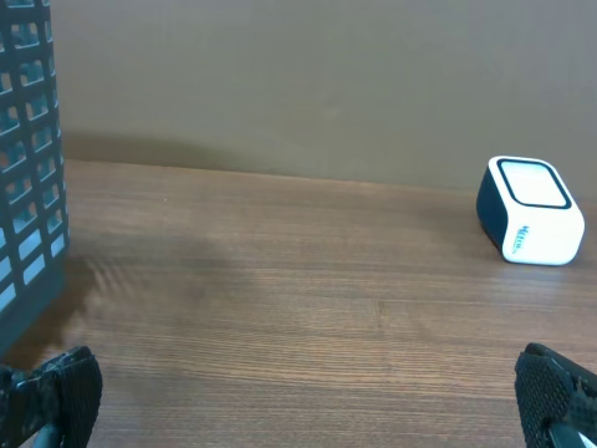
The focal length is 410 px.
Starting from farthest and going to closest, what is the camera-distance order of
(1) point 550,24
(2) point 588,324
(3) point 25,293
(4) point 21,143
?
(1) point 550,24
(2) point 588,324
(3) point 25,293
(4) point 21,143

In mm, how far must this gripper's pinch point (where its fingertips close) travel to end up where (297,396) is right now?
213

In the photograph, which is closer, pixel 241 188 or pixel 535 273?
pixel 535 273

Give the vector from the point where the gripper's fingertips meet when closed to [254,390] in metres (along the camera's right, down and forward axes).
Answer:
(-0.034, 0.086, 0.196)

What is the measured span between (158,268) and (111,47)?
13.31 inches

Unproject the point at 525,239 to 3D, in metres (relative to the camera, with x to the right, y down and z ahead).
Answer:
(0.253, 0.017, 0.441)

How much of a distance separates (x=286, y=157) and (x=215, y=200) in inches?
5.66

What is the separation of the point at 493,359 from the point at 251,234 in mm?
278

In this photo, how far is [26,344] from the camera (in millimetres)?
312

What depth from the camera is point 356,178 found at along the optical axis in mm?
634

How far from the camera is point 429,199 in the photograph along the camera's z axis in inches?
23.19

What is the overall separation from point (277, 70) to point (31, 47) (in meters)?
0.340

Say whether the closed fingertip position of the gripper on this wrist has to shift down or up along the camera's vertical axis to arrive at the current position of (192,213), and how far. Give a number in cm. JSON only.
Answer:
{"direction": "up", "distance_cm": 4.7}

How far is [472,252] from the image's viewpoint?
1.554 ft

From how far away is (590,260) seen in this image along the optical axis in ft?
1.553

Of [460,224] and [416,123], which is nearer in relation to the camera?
[460,224]

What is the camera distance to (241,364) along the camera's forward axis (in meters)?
0.310

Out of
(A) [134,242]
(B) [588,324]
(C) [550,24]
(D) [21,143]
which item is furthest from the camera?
(C) [550,24]

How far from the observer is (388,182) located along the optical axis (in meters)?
0.634

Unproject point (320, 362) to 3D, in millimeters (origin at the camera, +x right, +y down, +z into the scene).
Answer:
(17, 109, 316)

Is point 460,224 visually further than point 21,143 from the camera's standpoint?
Yes

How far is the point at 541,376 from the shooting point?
0.085 m

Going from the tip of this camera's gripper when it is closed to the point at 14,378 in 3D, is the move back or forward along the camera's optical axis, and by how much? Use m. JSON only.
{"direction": "back", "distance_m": 0.023}

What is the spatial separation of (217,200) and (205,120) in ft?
0.458

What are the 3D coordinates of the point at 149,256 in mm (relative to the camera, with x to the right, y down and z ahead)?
(-153, 34, 420)

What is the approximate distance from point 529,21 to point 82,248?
1.979 ft

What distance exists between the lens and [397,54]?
539 mm
